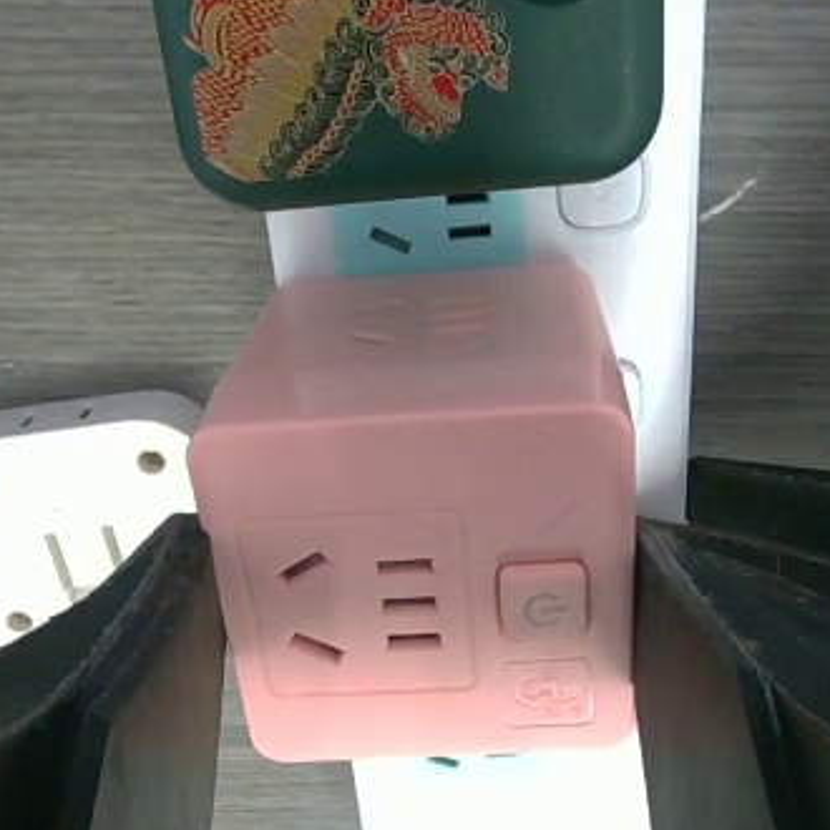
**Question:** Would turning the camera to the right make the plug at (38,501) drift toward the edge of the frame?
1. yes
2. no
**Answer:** 1

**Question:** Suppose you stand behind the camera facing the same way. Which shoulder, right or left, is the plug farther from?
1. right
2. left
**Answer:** 1

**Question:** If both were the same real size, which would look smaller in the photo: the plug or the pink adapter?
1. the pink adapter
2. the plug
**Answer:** 2

